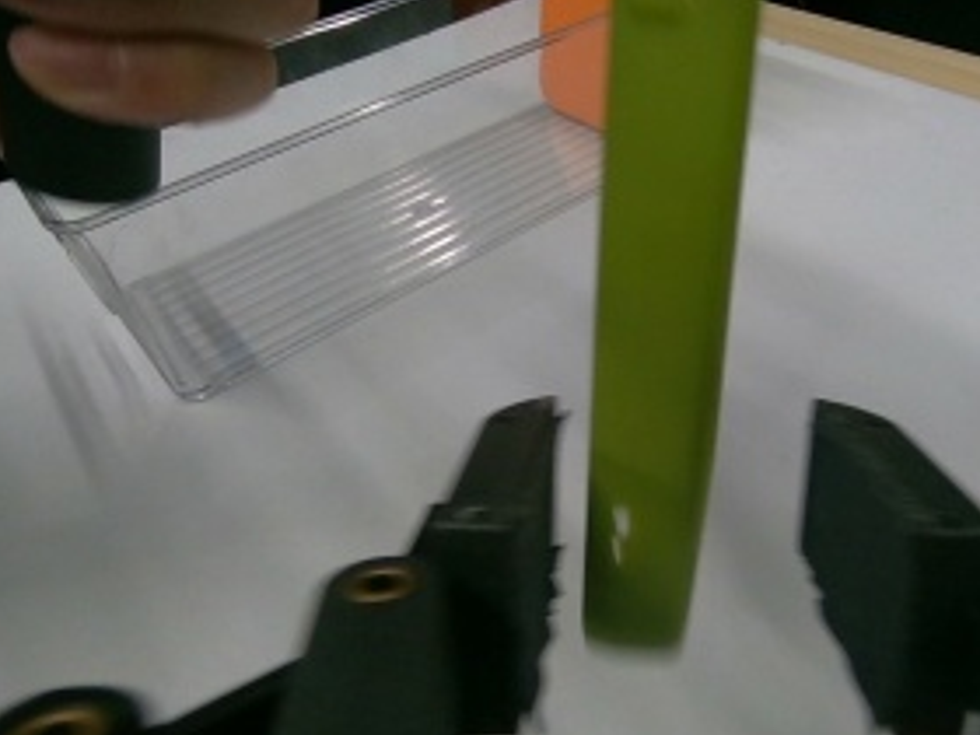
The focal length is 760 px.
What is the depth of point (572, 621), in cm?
19.5
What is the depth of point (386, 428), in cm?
25.2
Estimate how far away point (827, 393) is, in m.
0.24
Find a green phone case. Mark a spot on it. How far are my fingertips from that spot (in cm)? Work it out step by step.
Where the fingertips would meet: pixel (669, 447), depth ≈ 11.2 cm
Green phone case: pixel (684, 29), depth ≈ 6.6 cm
Ahead = object depth - fingertip depth = 6.6 - 11.2 = -4.6 cm
Right of the fingertips ≈ -0.2 cm
Down from the fingertips ≈ -3.9 cm
Total distance = sqrt(ahead^2 + right^2 + down^2) = sqrt((-4.6)^2 + (-0.2)^2 + (-3.9)^2) = 6.0 cm
